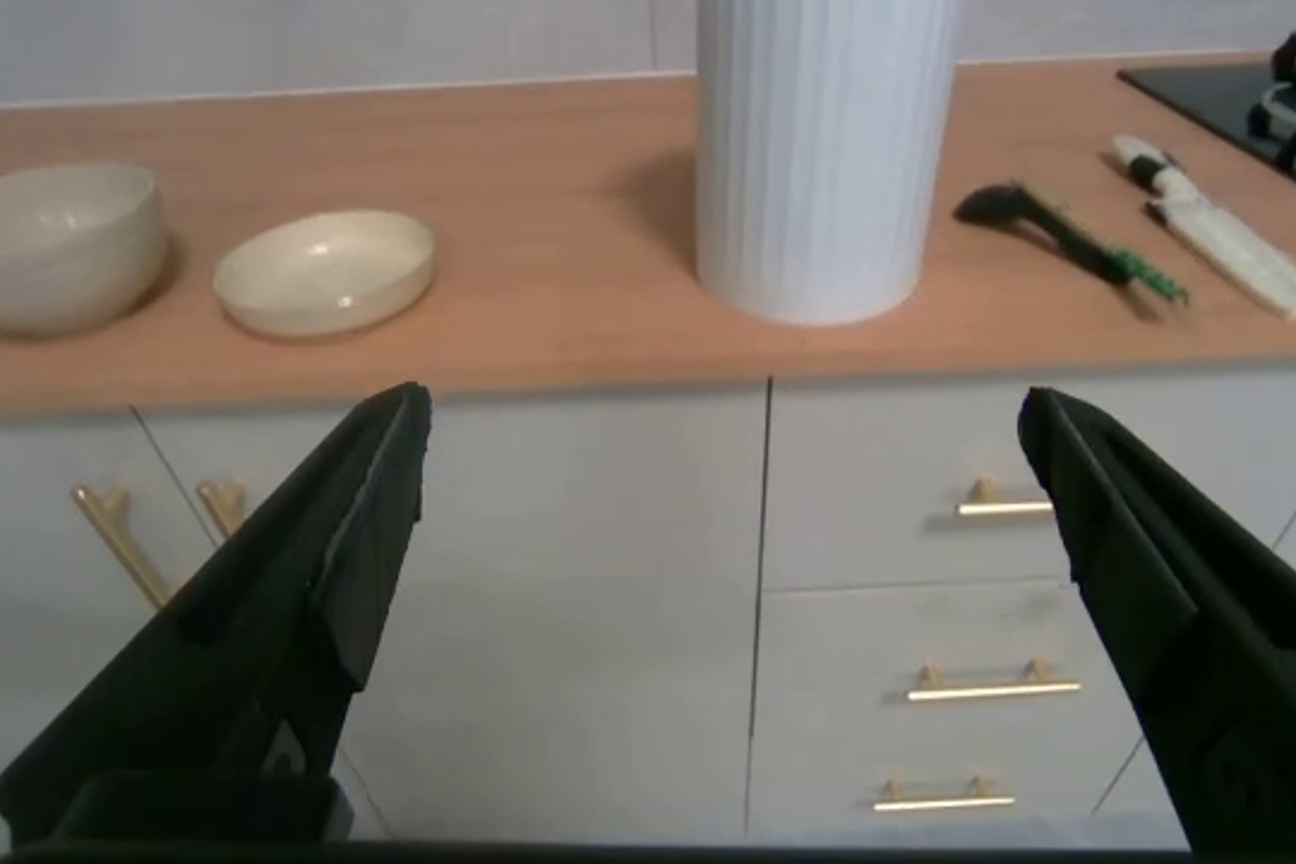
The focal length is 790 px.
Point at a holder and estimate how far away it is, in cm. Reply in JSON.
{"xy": [822, 147], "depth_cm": 38.8}
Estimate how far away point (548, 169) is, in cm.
64.9
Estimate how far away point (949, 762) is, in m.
0.811
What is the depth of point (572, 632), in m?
0.638
